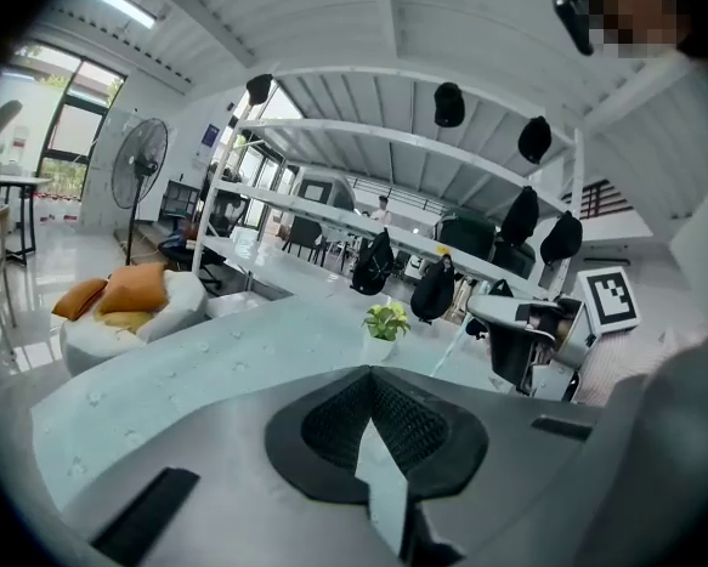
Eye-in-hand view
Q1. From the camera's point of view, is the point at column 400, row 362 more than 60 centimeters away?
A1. no

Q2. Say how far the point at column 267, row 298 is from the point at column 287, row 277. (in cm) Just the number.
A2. 85.9

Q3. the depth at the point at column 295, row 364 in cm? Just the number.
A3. 33.9

